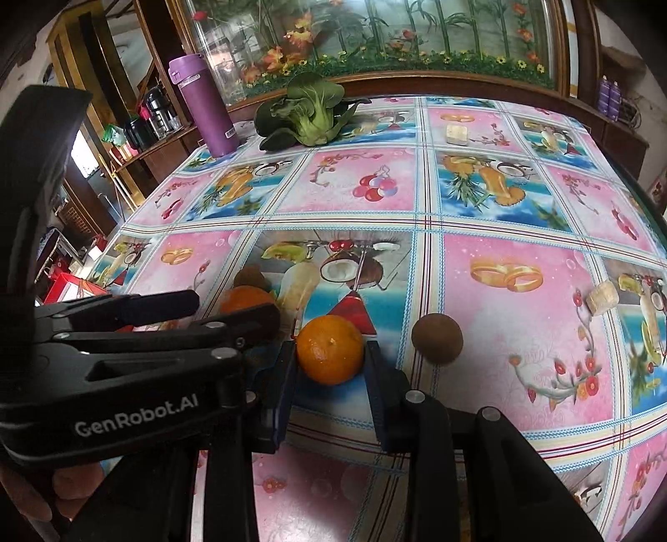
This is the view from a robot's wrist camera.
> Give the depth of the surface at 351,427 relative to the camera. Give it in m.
Roughly 0.107 m from the viewpoint.
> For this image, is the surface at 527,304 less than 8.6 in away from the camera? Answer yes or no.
yes
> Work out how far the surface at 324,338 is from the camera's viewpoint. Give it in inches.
I'd say 4.3 in.
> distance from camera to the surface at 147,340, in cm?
It's roughly 6.6 cm from the lens.
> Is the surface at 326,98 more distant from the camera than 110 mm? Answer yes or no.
yes
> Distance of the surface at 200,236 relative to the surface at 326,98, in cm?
The distance is about 23.5 cm.
